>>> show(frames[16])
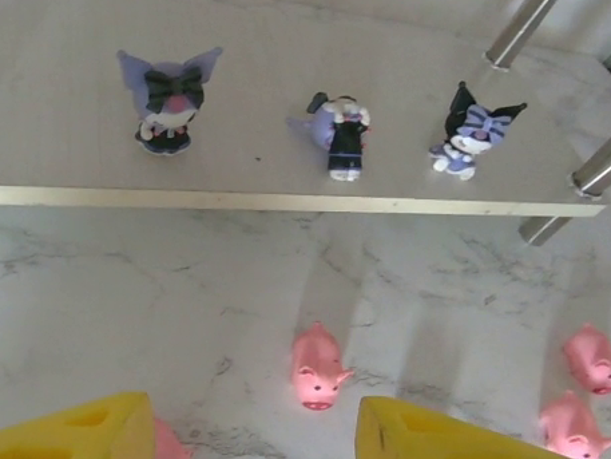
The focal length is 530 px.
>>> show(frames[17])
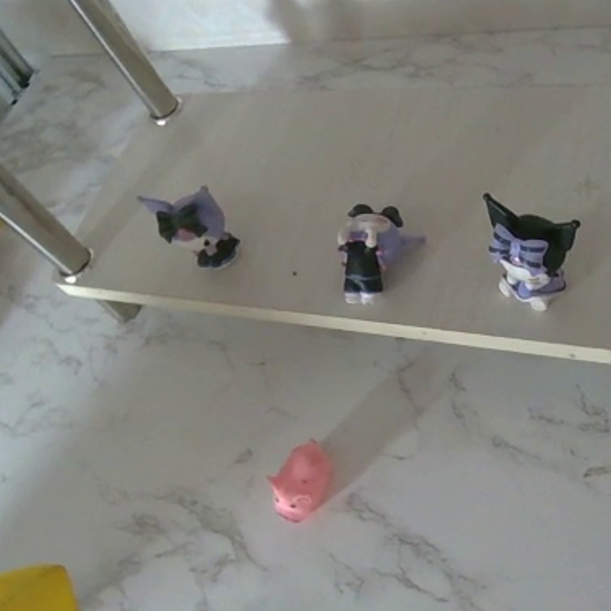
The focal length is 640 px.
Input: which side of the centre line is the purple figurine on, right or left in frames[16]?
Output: right
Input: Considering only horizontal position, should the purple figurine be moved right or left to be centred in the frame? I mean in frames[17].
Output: right
